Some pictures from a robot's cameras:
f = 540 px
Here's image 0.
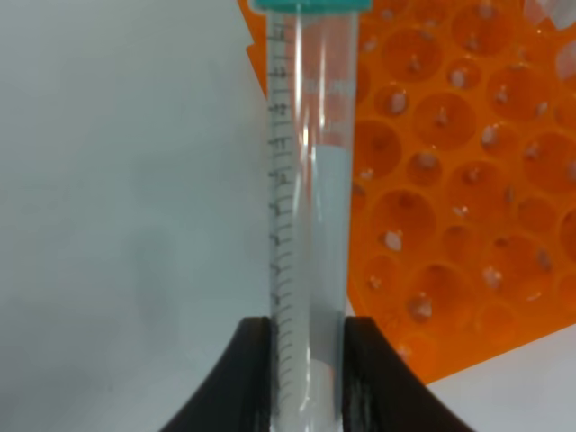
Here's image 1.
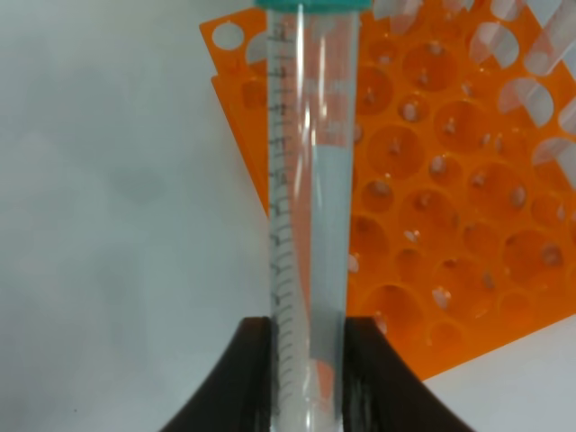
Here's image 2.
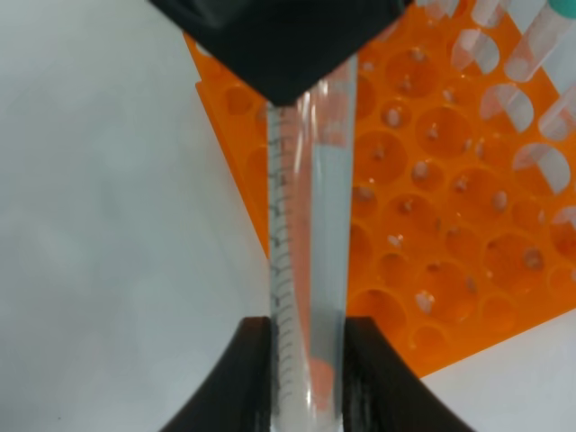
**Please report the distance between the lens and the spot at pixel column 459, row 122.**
around 28.6 cm

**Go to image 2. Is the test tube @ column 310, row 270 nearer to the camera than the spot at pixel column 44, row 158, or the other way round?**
the test tube @ column 310, row 270

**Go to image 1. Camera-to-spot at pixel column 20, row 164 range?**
around 31.8 cm

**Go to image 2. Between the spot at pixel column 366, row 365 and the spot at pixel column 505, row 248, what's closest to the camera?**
the spot at pixel column 366, row 365

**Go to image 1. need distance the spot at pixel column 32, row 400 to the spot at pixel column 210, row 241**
around 12.1 cm

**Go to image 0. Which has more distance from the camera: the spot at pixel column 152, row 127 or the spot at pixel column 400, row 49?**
the spot at pixel column 152, row 127

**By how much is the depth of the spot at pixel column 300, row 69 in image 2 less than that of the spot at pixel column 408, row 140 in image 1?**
19.6 cm

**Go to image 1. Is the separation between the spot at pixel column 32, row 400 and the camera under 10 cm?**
nope

